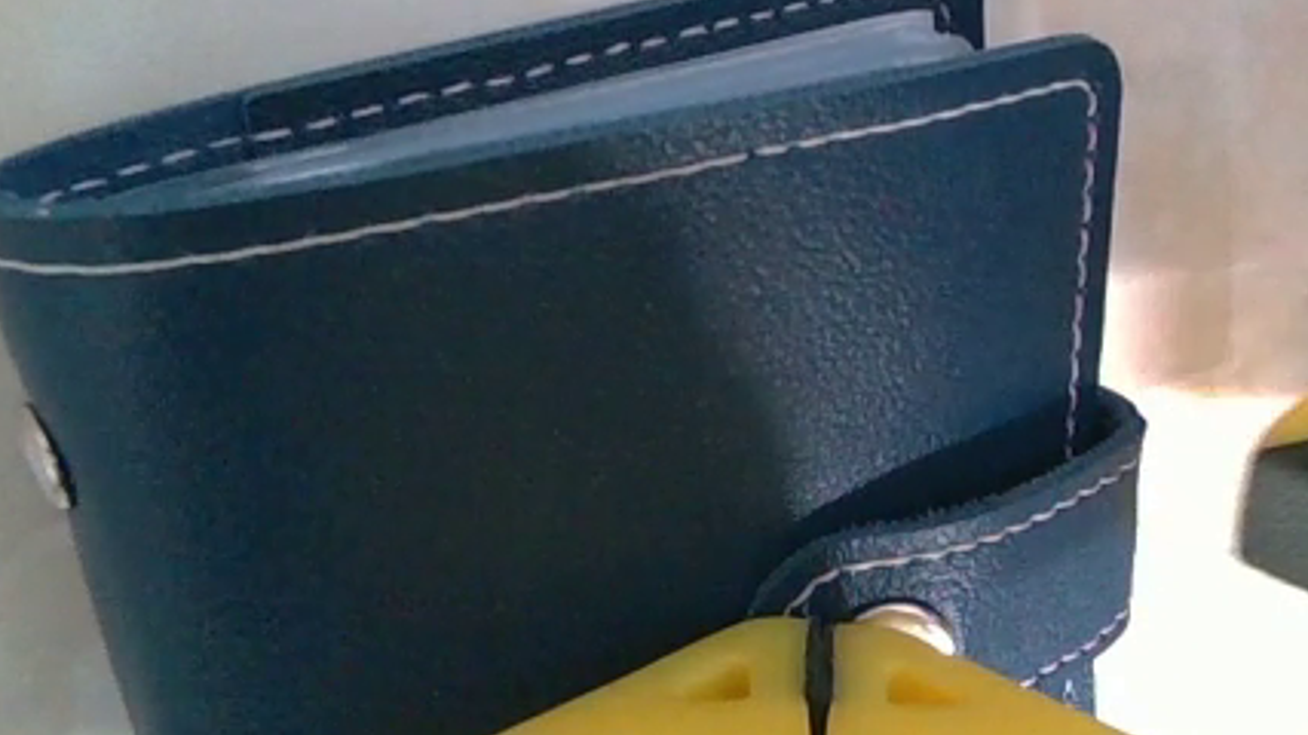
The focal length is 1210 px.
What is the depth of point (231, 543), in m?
0.071
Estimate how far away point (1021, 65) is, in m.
0.088
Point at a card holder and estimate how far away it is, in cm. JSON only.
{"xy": [433, 436], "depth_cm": 7.4}
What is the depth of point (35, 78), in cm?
7.2
